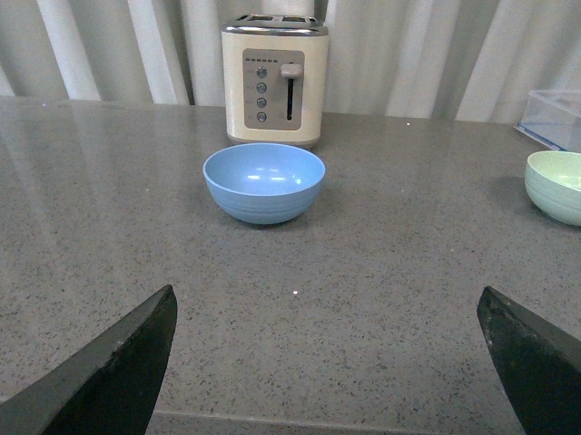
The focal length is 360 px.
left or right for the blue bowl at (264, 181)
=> Left
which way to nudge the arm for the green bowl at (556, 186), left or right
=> Right
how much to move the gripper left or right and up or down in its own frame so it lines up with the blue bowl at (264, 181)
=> 4.1 cm left and 11.6 cm down
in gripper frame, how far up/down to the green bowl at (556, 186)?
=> 9.8 cm down
